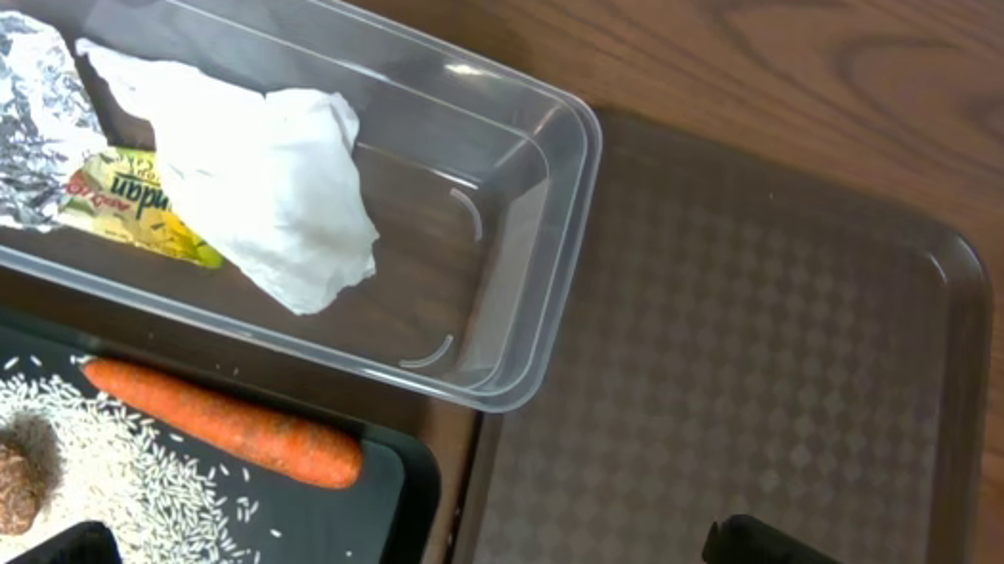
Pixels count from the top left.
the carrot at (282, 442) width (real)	2.4 centimetres
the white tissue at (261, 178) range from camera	29.0 centimetres
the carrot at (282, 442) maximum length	13.0 centimetres
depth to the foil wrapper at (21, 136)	28.2 centimetres
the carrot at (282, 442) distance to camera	28.3 centimetres
